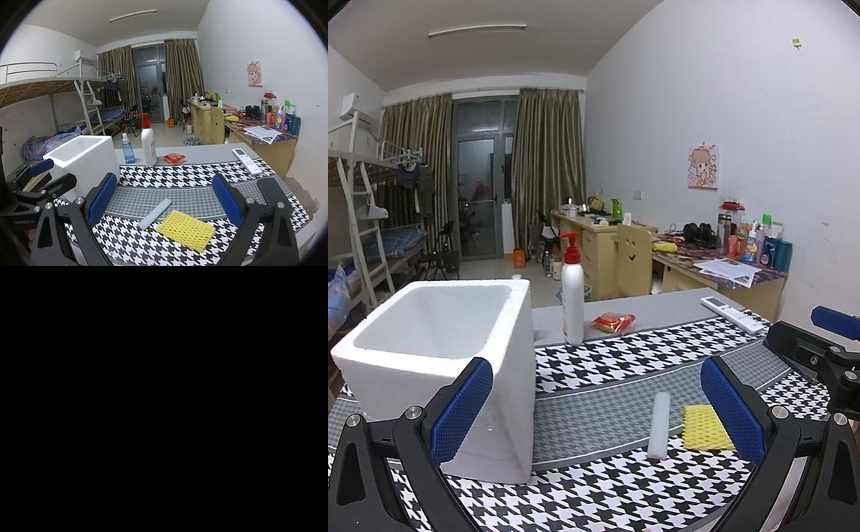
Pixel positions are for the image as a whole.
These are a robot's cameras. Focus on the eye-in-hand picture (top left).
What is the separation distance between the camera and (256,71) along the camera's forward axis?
95.8 centimetres

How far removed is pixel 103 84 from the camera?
9.009ft

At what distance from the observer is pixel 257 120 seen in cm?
95.7

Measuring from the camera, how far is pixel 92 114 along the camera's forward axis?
121.78 inches

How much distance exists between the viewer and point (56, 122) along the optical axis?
1.885 m

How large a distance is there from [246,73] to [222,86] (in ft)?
2.862

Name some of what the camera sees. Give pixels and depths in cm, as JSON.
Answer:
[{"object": "white foam stick", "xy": [155, 214], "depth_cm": 25.1}, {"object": "blue spray bottle", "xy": [128, 150], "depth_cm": 47.3}, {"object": "black-and-white houndstooth cloth", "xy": [184, 176], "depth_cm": 38.7}, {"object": "red nozzle", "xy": [146, 123], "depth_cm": 42.0}]

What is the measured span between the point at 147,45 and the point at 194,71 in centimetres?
169.7

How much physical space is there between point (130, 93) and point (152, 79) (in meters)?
0.822

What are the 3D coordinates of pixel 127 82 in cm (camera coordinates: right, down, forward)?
(-110.5, -172.1, 342.2)

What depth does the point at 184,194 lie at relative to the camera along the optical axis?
315 millimetres

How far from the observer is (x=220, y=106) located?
5.629 ft

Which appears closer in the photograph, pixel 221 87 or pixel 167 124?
pixel 221 87

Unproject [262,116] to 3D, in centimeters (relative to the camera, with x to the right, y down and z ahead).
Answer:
(89.0, -20.5, 86.9)

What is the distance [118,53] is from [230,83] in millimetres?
3396

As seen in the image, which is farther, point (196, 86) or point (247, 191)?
point (196, 86)

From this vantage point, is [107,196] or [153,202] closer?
[107,196]

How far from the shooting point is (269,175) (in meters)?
0.307
